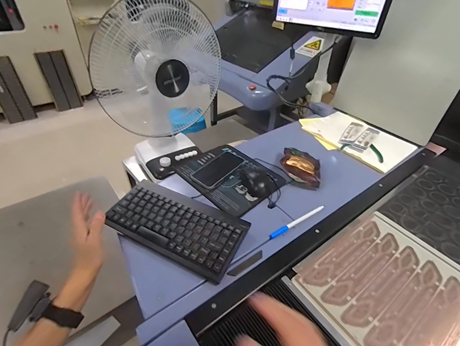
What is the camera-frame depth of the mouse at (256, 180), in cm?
66.9
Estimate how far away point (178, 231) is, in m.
0.529
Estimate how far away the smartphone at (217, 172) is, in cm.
71.2
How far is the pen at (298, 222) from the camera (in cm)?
58.4
